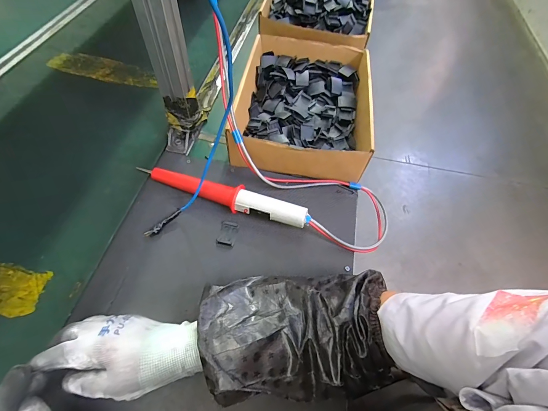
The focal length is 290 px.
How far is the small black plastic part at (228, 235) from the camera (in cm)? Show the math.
Edges: (231, 221), (223, 245)
Real span ≈ 3.7 cm
Span in the image = √((231 − 223)² + (245 − 221)²) = 25 px
Depth = focal length × real span / span in the image = 290 × 3.7 / 25 = 42.9 cm
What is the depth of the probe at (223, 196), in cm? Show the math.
Edges: (153, 179), (308, 214)
Real span ≈ 24.3 cm
Span in the image = √((308 − 153)² + (214 − 179)²) = 159 px
Depth = focal length × real span / span in the image = 290 × 24.3 / 159 = 44.3 cm
